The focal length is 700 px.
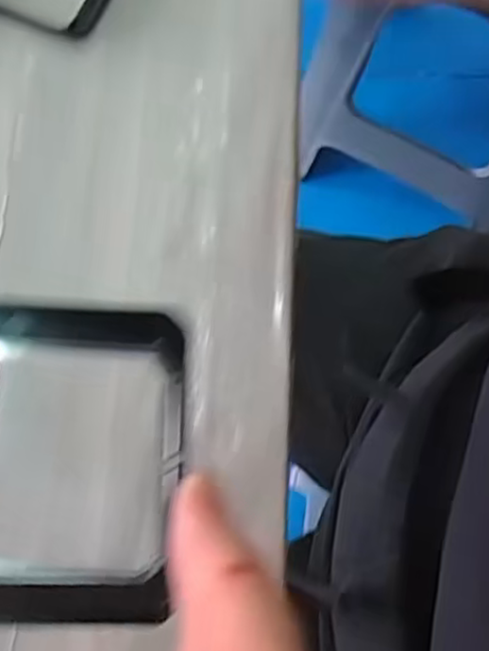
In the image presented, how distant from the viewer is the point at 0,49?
297 millimetres

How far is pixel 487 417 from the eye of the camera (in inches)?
9.41

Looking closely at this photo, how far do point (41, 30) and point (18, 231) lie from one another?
96mm

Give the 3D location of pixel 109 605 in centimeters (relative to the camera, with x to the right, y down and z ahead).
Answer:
(-2.9, 5.9, 14.8)

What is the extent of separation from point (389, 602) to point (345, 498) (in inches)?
2.19

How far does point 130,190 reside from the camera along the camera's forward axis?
28.7cm

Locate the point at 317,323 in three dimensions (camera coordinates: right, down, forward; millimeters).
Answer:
(44, -1, 432)

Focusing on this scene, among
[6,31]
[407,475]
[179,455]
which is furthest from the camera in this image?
[407,475]

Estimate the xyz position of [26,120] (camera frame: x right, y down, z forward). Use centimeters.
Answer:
(-9.1, -8.6, 28.7)

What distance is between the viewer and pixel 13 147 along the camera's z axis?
285 millimetres

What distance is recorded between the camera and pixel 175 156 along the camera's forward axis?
290 mm

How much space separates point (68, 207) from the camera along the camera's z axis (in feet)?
0.932

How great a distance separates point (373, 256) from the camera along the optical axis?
0.462 m

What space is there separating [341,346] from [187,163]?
0.180 m

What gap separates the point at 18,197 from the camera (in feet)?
0.923

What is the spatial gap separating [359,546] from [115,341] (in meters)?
0.213

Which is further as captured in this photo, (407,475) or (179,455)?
(407,475)

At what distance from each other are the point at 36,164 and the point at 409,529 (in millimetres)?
232

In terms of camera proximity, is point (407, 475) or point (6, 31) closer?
point (6, 31)

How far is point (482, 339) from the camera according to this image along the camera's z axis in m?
0.365

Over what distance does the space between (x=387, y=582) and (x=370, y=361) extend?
0.454 ft

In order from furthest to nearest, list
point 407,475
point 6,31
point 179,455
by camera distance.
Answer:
point 407,475 → point 6,31 → point 179,455
